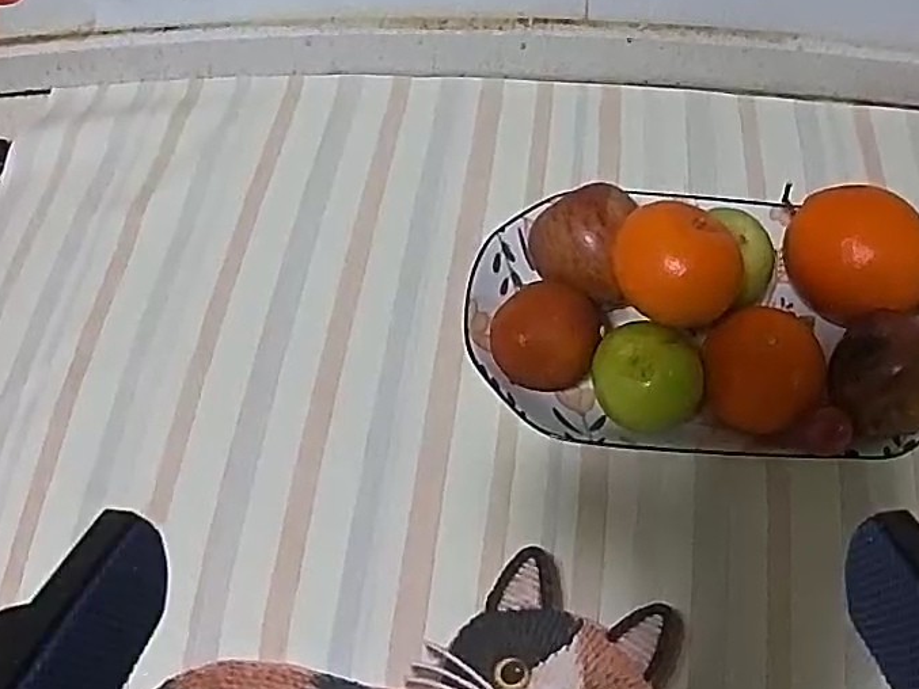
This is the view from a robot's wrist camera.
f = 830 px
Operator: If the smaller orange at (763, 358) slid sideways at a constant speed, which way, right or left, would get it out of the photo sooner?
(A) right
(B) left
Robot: (A) right
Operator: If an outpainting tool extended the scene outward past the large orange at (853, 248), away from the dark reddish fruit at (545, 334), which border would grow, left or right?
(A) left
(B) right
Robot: (B) right
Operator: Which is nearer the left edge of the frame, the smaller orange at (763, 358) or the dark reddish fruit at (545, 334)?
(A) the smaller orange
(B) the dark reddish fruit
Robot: (B) the dark reddish fruit
